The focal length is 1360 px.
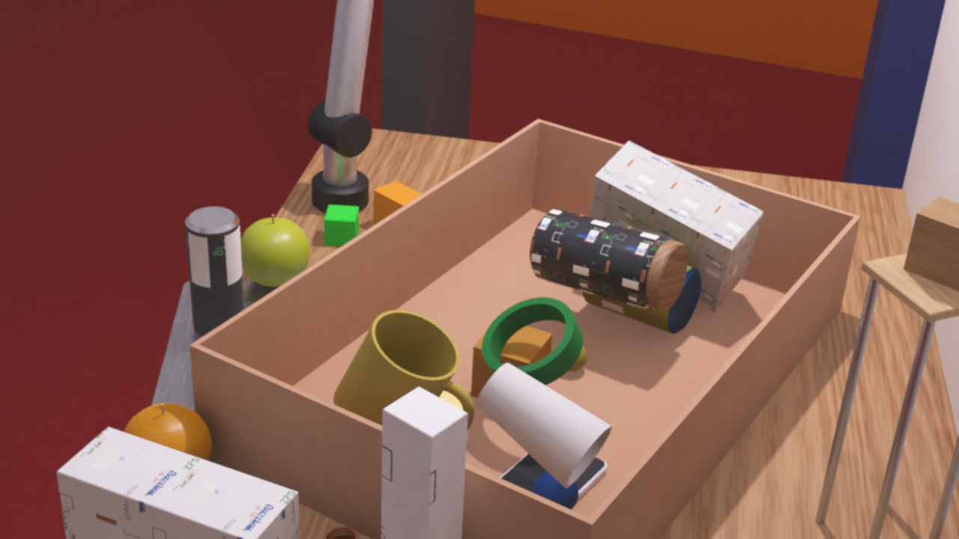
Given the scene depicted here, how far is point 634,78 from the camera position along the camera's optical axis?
4.12m

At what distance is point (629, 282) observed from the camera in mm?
1351

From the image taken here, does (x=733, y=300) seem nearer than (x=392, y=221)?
No

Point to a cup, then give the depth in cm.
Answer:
(544, 423), 113.1 cm

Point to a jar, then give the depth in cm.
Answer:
[608,260], 135.9 cm

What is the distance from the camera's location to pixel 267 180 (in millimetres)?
3442

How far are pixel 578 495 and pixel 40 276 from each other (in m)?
2.12

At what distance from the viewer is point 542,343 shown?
1.32m

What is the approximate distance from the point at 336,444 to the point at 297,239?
0.39m

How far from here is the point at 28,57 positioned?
4.06 metres

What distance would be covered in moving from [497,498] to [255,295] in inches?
20.69

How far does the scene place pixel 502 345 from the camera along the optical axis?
130.0 cm

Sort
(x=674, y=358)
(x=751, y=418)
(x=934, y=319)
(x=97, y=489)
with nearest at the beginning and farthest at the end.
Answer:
(x=934, y=319) < (x=97, y=489) < (x=751, y=418) < (x=674, y=358)

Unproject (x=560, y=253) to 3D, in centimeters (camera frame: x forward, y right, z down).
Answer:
(138.5, 8.3, -1.6)

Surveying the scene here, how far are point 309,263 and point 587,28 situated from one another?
3.04 meters

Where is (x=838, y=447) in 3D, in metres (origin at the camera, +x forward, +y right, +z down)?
(1.158, 0.305, 0.152)

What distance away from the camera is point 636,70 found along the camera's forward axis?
4.18 meters

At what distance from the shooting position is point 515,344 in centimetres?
131.5

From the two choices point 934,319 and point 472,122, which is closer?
point 934,319
